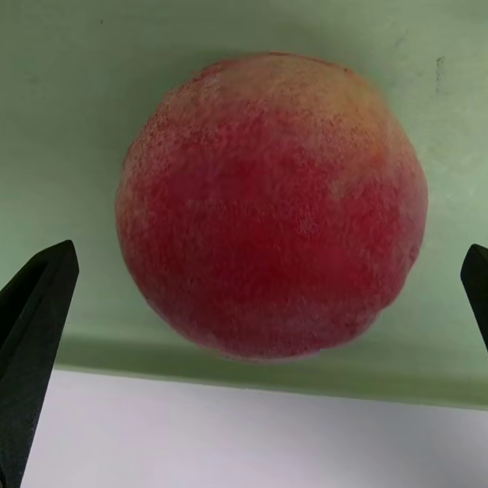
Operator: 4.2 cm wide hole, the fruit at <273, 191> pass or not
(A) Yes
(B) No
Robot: (B) No
